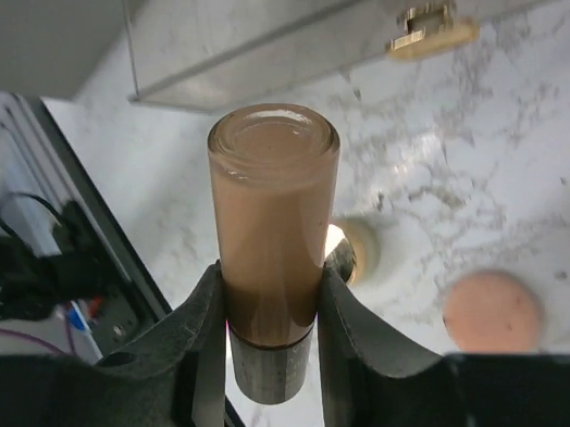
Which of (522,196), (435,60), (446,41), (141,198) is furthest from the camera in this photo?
(141,198)

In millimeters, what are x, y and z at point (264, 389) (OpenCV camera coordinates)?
(-7, 65, 157)

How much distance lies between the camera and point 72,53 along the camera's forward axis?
0.47 m

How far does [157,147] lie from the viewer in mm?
466

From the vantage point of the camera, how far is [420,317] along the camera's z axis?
32.1 centimetres

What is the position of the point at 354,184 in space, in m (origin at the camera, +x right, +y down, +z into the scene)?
(0.055, -0.024, 0.343)

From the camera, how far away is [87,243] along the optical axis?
0.52m

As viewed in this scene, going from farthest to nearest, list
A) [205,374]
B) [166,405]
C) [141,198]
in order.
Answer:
[141,198] > [205,374] > [166,405]

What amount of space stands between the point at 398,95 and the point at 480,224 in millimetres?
111

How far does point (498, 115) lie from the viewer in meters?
0.28

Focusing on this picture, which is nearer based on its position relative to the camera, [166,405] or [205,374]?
[166,405]

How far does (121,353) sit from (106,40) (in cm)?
49.4

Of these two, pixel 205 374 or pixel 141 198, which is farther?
pixel 141 198

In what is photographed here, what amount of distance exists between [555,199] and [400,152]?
10.6cm

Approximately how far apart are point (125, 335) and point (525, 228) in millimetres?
428

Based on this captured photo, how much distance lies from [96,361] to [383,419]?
0.58 m

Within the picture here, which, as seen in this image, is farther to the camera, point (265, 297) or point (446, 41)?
point (446, 41)

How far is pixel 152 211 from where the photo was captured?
478 mm

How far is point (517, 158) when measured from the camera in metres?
0.28

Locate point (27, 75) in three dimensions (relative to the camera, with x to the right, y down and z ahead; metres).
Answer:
(-0.286, -0.153, 0.467)

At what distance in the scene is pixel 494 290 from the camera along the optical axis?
28.2cm

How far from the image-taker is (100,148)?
1.713ft

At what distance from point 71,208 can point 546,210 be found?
20.31 inches
